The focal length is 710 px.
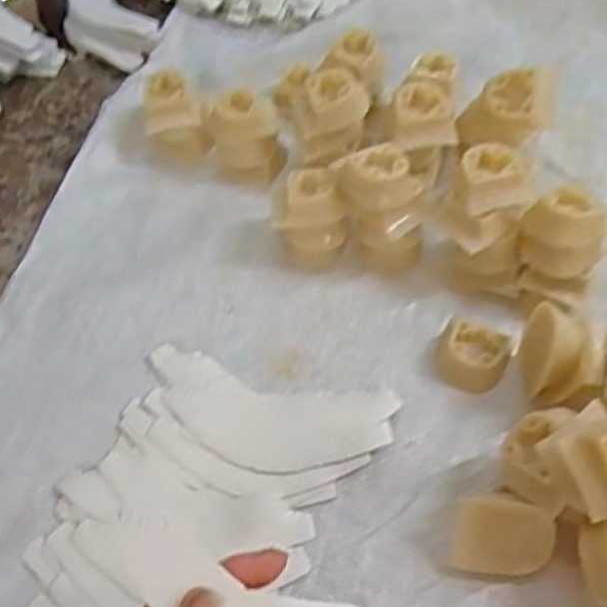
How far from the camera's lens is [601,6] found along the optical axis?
0.565 meters

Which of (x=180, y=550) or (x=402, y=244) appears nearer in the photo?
(x=180, y=550)

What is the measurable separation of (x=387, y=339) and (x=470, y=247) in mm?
71

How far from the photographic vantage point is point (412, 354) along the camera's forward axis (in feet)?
1.366

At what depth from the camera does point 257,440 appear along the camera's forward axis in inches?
15.02

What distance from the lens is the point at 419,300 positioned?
17.27 inches

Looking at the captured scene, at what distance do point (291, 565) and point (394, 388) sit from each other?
0.381ft

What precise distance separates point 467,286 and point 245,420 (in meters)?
0.162

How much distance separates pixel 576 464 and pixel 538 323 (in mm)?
105

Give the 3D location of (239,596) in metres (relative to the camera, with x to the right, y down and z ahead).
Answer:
(-0.024, 0.112, 0.260)

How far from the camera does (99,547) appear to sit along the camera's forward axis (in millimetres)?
347

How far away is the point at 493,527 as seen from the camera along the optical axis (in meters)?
0.337

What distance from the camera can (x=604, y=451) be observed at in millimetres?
303

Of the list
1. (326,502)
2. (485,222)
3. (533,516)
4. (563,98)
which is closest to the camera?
(533,516)

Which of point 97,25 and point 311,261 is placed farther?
point 97,25

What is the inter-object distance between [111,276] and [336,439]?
177 mm

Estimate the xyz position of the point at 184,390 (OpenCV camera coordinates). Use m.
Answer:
(-0.069, 0.051, 0.400)

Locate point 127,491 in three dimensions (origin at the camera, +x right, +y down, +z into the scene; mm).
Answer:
(-94, 101, 363)

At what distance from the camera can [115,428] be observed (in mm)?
387

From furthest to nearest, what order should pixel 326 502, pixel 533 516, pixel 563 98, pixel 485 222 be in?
pixel 563 98
pixel 485 222
pixel 326 502
pixel 533 516

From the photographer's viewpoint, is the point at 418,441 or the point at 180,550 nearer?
the point at 180,550

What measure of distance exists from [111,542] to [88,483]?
1.43 inches

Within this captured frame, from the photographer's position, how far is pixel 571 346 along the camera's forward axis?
1.231 feet
